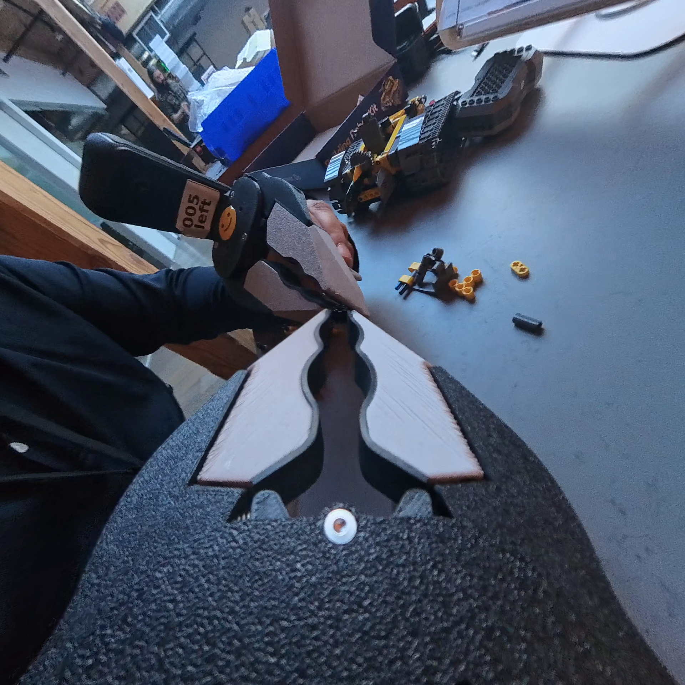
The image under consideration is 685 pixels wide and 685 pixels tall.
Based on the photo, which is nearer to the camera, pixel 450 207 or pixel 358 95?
pixel 450 207

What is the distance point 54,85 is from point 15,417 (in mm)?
7736

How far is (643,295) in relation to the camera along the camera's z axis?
0.165 m

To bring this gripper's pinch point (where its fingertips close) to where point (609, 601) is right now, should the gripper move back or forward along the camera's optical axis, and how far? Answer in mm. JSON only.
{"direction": "back", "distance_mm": 105}

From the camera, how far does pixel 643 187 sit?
19.8cm

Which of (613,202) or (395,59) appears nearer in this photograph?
(613,202)

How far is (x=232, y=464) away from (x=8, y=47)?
7.918 metres

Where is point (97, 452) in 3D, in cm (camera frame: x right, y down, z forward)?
(-22.9, 10.3, 26.9)

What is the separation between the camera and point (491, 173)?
11.53 inches

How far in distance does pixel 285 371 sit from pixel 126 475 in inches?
11.73

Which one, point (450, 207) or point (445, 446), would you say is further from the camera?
point (450, 207)

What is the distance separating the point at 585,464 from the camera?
0.143 m

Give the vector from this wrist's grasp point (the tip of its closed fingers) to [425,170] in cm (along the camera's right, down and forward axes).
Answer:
(9.0, -17.0, 15.5)

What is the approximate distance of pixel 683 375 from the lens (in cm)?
13.9

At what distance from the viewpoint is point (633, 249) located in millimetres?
182

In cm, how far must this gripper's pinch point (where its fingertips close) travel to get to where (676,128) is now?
28.4

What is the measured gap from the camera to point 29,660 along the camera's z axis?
0.191 meters

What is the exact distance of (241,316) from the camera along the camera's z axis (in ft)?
1.253

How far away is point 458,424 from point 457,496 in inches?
0.82

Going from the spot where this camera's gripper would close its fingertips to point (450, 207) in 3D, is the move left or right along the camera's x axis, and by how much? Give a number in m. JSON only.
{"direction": "right", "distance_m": 0.114}

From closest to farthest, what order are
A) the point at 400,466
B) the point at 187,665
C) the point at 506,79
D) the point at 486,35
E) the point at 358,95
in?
1. the point at 187,665
2. the point at 400,466
3. the point at 506,79
4. the point at 486,35
5. the point at 358,95

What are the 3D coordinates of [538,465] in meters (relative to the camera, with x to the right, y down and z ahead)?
(0.046, 0.029, 0.067)

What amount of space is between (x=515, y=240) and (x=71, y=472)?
16.48 inches

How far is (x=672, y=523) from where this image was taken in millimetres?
119

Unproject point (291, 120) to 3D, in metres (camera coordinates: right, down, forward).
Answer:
(-0.134, -0.586, 0.758)

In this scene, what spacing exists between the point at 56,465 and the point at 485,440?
1.121 ft

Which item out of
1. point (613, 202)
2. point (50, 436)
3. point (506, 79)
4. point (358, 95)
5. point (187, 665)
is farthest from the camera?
point (358, 95)
